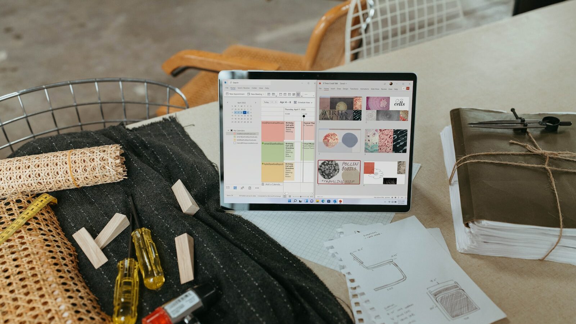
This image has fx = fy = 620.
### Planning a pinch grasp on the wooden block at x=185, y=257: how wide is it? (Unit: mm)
~21 mm

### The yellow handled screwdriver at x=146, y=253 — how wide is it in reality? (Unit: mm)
~28 mm

